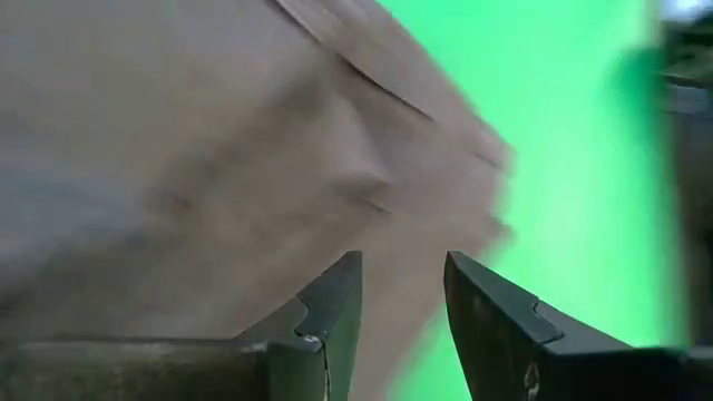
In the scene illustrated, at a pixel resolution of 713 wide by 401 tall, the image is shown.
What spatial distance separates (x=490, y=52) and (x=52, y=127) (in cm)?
25.9

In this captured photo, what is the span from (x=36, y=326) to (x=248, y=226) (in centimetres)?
9.7

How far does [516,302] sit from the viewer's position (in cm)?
7.1

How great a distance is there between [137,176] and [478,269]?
16.1cm

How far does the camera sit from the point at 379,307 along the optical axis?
195 millimetres

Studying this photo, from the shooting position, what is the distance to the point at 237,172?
187 millimetres

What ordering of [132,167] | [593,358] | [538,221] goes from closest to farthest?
[593,358], [132,167], [538,221]

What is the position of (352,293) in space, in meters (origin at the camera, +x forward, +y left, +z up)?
(0.079, 0.001, -0.020)

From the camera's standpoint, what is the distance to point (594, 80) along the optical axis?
0.269 m

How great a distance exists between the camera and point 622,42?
0.283m

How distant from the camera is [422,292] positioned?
205mm

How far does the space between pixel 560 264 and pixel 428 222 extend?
0.318 feet

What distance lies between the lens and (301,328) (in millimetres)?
61

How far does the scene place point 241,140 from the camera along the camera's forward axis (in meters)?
0.187

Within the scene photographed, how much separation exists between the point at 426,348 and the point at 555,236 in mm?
115

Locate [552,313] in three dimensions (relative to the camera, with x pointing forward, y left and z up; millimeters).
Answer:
(66, -36, -20)

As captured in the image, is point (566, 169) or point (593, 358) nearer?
point (593, 358)

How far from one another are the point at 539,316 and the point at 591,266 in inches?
8.40

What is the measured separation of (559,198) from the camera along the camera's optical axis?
24.3cm

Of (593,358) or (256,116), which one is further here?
(256,116)

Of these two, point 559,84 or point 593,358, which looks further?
point 559,84

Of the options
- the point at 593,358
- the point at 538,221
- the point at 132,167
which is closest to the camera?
the point at 593,358

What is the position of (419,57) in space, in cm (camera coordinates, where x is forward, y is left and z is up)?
(22.8, -3.8, 9.3)
